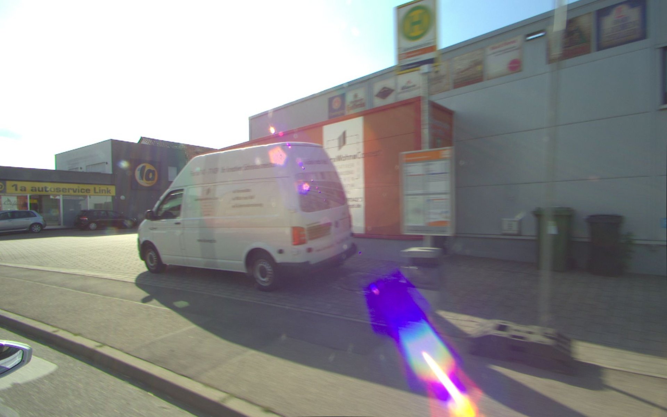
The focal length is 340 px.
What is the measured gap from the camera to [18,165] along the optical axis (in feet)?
76.2

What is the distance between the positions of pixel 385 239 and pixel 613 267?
150 inches

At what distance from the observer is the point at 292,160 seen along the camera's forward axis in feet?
18.2

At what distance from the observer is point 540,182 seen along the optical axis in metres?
6.59

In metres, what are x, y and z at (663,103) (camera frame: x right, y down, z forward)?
(5.23, -1.71, 5.41)

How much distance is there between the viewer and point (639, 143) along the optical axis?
5.63m

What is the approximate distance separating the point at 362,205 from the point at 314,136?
2317mm

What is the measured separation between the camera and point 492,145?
7.18m

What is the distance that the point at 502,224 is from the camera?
708cm

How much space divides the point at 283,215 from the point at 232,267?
1596mm

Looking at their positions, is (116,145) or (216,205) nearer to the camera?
(216,205)

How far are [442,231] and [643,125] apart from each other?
15.9 ft

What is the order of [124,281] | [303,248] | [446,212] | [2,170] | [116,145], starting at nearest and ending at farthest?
[446,212], [303,248], [124,281], [2,170], [116,145]

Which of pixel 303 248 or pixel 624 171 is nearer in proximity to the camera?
pixel 303 248

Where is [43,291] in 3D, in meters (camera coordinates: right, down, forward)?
(-5.14, 1.29, 6.03)

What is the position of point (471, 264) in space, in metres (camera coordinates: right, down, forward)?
(2.58, 0.91, 6.40)

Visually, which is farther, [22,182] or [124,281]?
[22,182]

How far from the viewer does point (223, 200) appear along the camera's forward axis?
20.4 ft

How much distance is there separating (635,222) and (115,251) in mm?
13051

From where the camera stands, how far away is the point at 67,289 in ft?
20.0

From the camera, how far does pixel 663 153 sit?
545 cm

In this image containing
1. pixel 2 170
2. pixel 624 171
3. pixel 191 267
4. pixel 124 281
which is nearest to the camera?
pixel 624 171

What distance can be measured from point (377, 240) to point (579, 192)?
12.6 feet
